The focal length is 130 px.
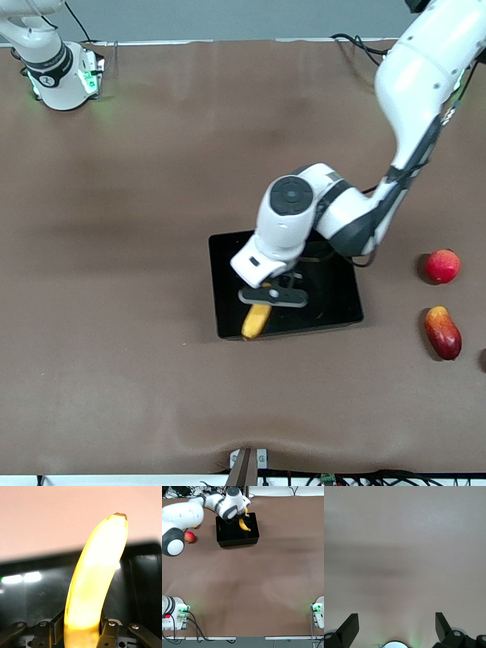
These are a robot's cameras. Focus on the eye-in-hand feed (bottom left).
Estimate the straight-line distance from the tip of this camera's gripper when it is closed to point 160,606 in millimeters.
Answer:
119

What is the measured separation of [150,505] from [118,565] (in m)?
0.149

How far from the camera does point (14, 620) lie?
25.3cm

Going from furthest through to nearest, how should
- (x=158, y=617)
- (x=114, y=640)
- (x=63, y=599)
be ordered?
(x=63, y=599) → (x=158, y=617) → (x=114, y=640)

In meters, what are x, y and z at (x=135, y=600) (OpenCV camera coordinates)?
(0.109, 0.067, 0.252)

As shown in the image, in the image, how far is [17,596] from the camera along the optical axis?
0.256 meters

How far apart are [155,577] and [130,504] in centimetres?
16.9

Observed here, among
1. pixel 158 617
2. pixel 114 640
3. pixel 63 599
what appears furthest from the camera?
pixel 63 599

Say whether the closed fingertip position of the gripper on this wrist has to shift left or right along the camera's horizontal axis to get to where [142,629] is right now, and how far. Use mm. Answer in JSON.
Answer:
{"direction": "right", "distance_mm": 48}

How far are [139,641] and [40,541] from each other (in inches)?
9.28

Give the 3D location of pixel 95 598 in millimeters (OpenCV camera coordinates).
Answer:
(13, 26, 108)

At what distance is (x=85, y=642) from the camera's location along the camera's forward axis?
113 millimetres

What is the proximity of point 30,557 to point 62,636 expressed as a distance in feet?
0.357

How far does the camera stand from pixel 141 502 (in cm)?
27.0

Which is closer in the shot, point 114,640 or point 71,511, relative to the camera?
point 114,640

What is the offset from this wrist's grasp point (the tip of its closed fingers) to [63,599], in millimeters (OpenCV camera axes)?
(-36, -1, 92)

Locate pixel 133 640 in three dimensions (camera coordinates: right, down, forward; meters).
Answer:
(0.040, 0.056, 0.097)

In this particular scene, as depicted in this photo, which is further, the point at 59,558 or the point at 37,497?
the point at 37,497

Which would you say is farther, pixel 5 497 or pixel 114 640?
pixel 5 497

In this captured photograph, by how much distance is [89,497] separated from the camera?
0.270 m

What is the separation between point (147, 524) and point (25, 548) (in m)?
0.255

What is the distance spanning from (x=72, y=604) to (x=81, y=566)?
33 mm

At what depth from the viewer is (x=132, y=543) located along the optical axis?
17.7cm

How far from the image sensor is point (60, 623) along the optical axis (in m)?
0.123

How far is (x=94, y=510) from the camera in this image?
0.268m

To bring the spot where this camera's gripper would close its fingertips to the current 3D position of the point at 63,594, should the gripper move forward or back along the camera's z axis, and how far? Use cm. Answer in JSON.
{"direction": "forward", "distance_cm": 9.2}

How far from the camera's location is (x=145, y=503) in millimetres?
270
